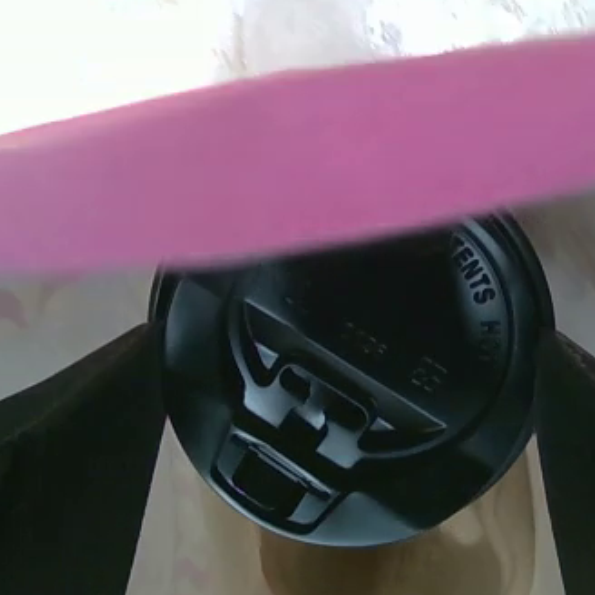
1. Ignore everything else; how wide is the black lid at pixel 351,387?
2.9 inches
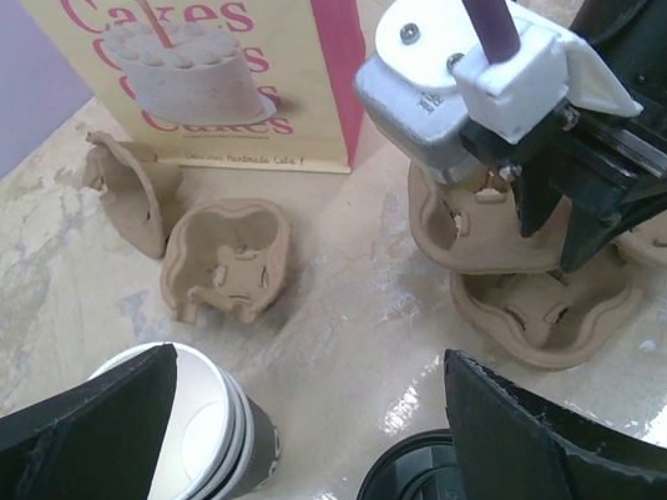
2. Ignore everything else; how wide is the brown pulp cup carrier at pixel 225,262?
4.0 inches
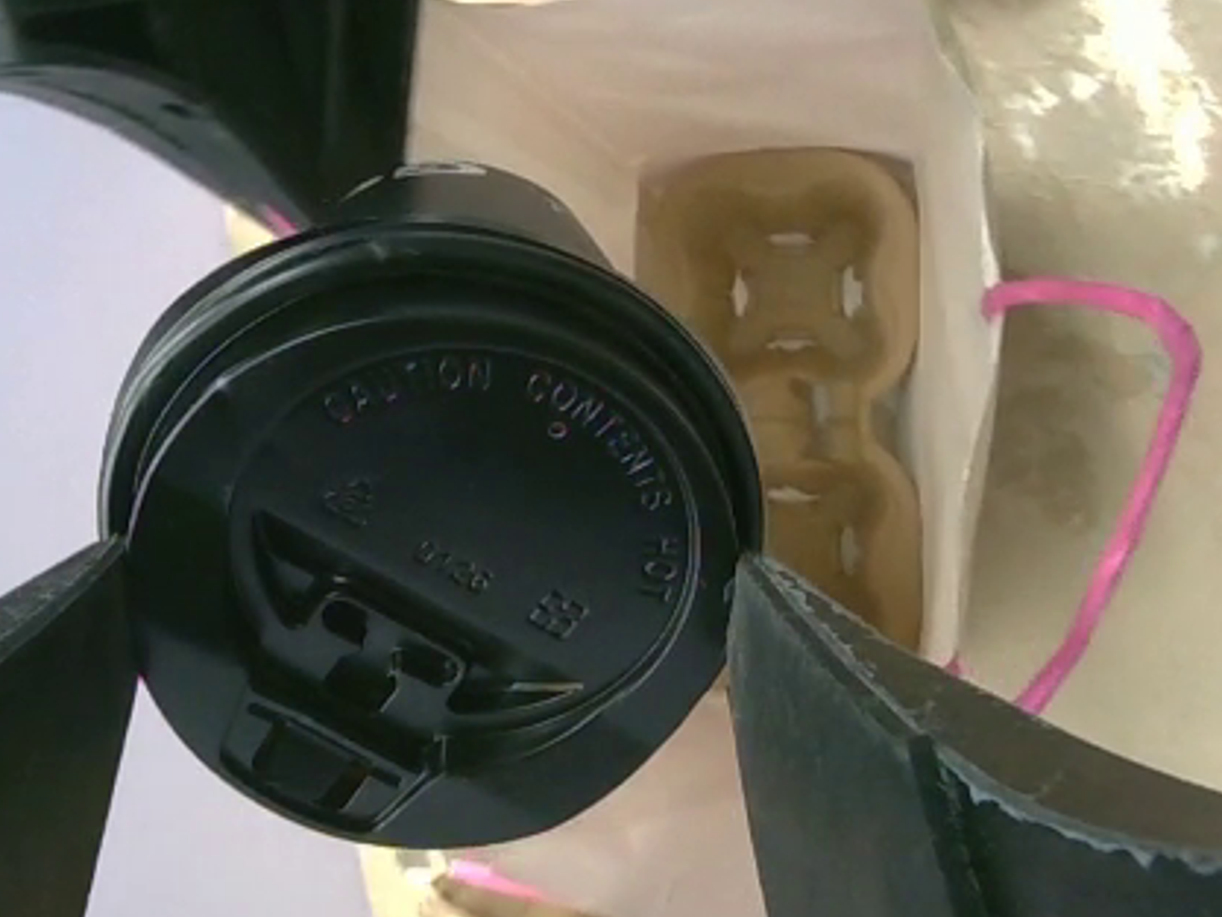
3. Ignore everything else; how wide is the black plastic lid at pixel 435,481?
3.3 inches
